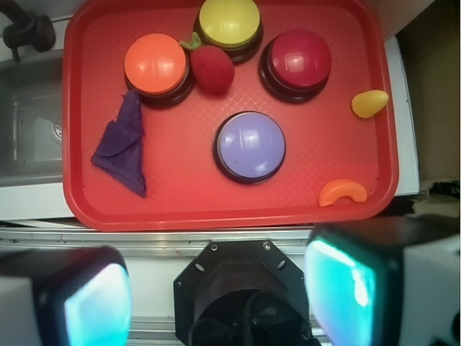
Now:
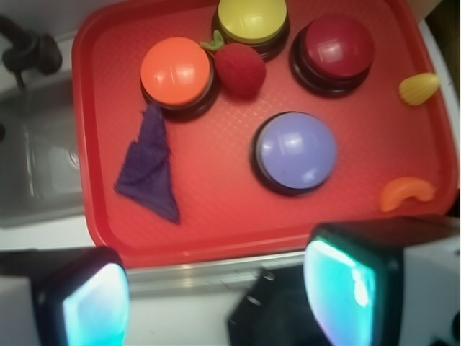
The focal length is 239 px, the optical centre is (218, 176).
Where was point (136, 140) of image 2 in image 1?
[115, 120]
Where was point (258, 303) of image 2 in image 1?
[202, 269]
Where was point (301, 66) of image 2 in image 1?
[266, 73]
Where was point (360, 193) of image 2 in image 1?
[303, 188]
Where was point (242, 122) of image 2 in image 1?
[210, 116]
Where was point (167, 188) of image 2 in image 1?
[138, 165]
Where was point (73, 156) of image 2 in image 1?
[56, 127]
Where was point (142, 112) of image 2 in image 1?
[123, 96]
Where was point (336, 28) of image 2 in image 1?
[299, 43]
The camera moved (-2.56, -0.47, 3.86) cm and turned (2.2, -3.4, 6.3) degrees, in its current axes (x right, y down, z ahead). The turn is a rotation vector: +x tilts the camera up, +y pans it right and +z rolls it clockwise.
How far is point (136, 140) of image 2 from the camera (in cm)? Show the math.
Same point in image 1: (115, 120)
Lens distortion: small
Without the rotation = (115, 120) rotated by (-2.2, 3.4, -6.3) degrees = (127, 141)
Parallax in x = 127 - 136 = -9 px, too small to triangulate
Depth ~ 26.5 cm
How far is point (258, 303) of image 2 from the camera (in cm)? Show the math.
Same point in image 1: (202, 269)
Lens distortion: small
Without the rotation = (202, 269) rotated by (-2.2, 3.4, -6.3) degrees = (227, 280)
Parallax in x = 227 - 258 = -31 px
Pixels from centre = 227 - 218 = 9 px
Depth = (focal length * move right - pixels from centre * move ahead) / parallax = (239 * (-2.56) - 9 * 3.86) / (-31) = (-611.84 - 34.74) / (-31) = -646.58 / (-31) = 20.9 cm
